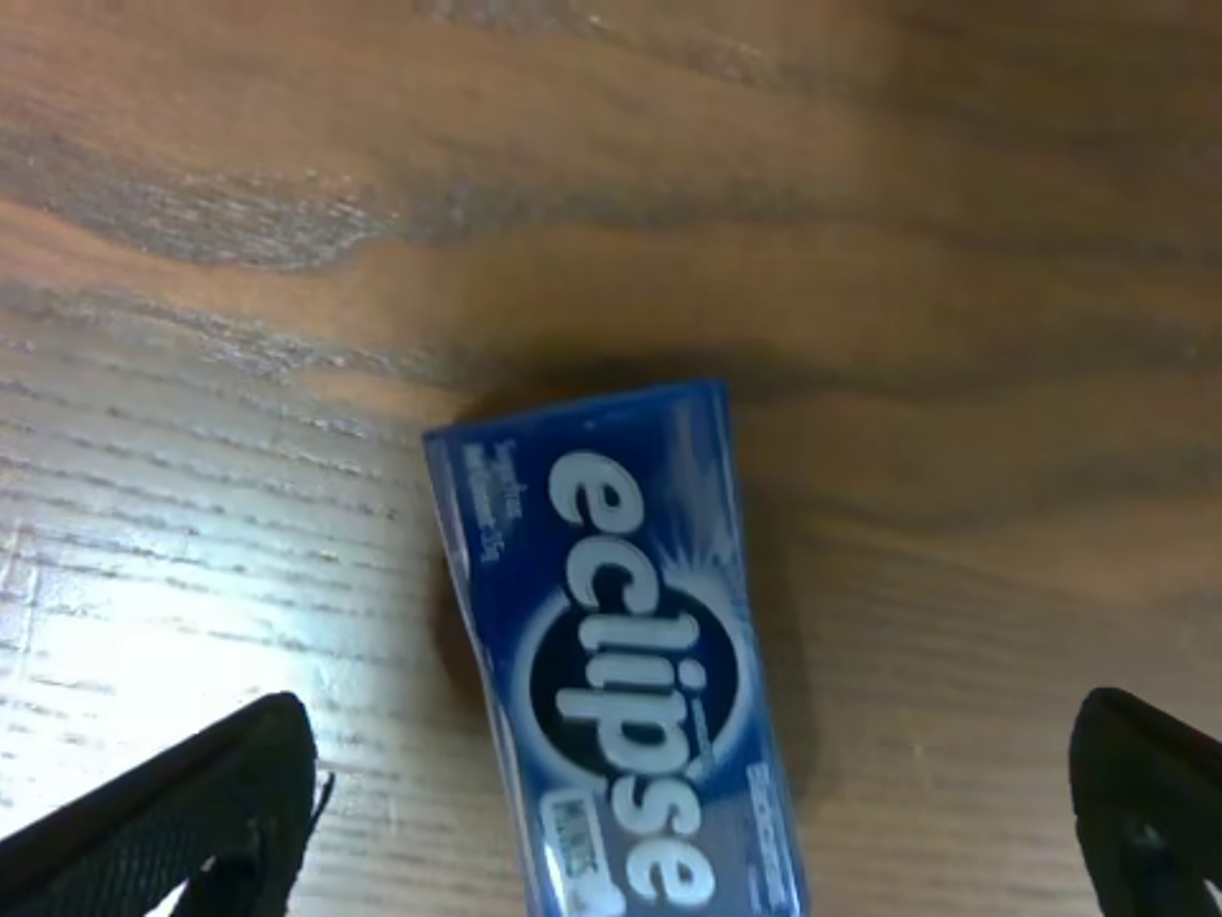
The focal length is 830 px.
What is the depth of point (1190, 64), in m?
0.131
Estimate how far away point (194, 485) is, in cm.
11.6
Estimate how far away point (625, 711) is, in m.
0.106
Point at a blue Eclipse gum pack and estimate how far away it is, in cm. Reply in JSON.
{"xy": [625, 668], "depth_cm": 10.6}
